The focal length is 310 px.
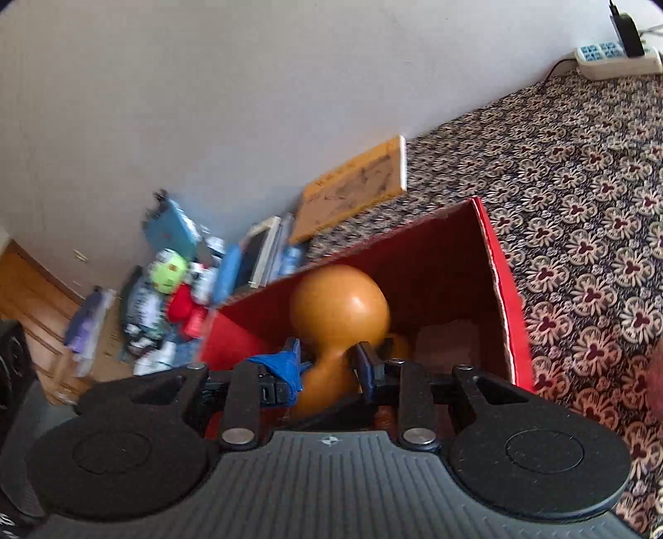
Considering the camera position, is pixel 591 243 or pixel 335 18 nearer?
pixel 591 243

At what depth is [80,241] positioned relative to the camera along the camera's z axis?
1135 millimetres

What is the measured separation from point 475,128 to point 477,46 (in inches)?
6.17

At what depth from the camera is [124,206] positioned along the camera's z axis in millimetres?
872

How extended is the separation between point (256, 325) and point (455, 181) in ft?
1.04

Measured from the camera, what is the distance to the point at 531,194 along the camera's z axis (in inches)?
11.33

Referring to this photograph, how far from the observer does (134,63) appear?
1.587ft

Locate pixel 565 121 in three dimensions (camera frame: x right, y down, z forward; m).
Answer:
(0.320, -0.204, 0.293)

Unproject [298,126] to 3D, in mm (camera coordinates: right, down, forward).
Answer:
(-66, -295, 583)

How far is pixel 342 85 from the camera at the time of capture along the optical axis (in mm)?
498

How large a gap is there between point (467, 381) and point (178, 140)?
0.79 m

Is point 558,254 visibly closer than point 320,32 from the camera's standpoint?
Yes

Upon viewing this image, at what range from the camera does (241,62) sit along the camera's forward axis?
48.4 centimetres

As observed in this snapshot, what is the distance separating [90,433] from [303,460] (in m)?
0.05

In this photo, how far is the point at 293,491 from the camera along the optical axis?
1.70 inches

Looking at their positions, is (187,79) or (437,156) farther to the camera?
(187,79)

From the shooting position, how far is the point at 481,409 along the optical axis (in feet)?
0.20
